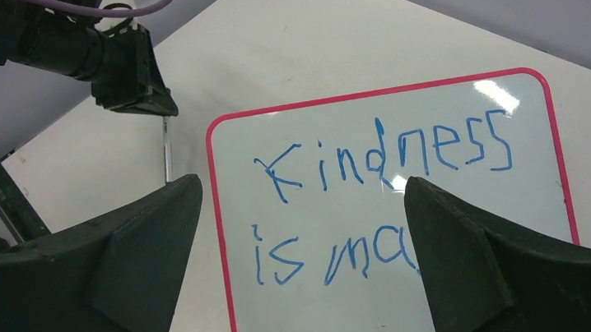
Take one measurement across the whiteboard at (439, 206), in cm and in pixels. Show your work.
Real size ≈ 34.8 cm
Endpoints: (220, 240), (567, 187)
Apparent size = √((567 − 220)² + (240 − 187)²) = 351 px
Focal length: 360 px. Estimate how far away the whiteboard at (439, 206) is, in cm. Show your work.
Distance = focal length × real size / apparent size = 360 × 34.8 / 351 = 35.7 cm
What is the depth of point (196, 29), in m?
0.727
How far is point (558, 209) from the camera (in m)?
0.342
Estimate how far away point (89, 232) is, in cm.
8.4
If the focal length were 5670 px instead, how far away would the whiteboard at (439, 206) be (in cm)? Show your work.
Distance = focal length × real size / apparent size = 5670 × 34.8 / 351 = 562.2 cm
